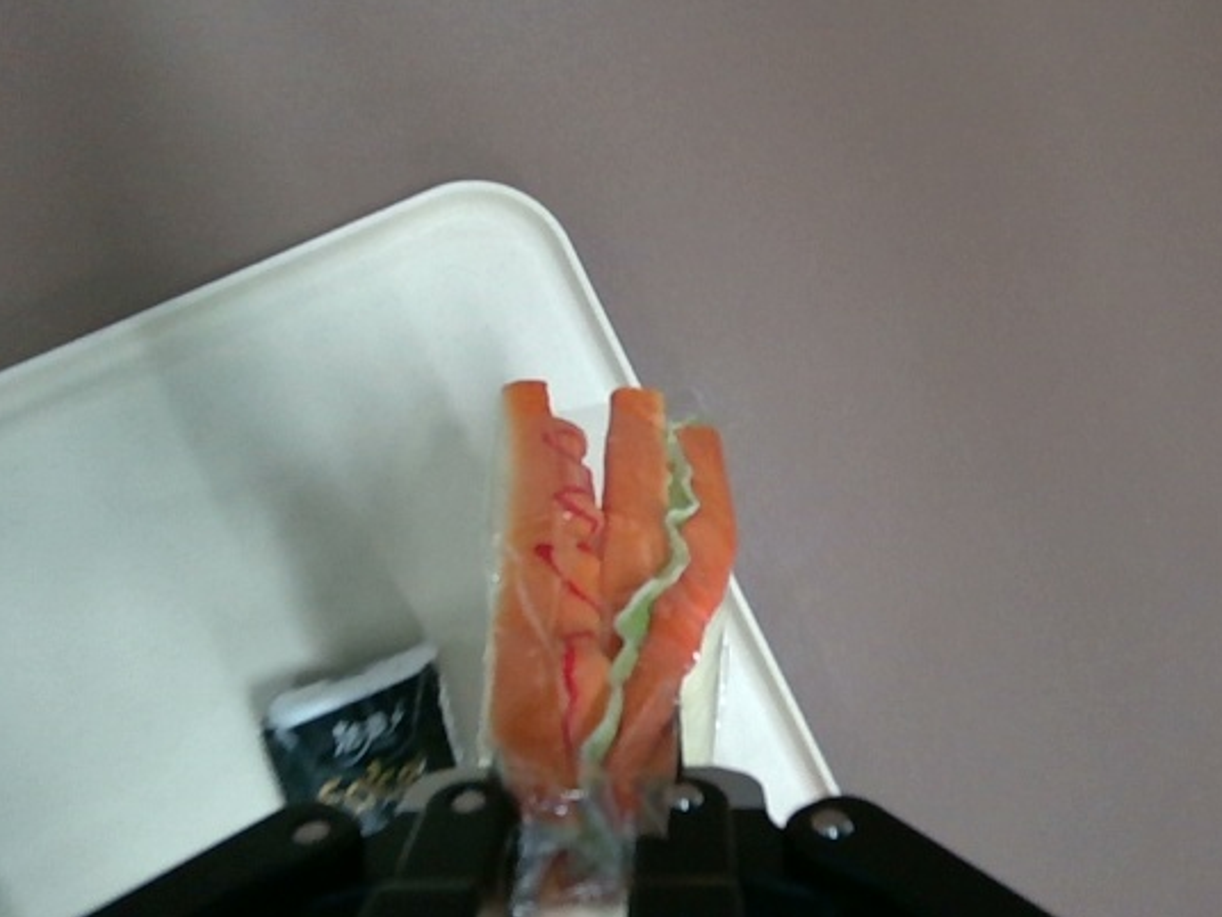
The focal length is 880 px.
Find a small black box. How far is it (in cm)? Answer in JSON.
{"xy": [352, 740], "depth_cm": 26.8}
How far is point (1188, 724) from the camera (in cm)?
37.5
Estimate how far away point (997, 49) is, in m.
0.360
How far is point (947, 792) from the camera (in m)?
0.346
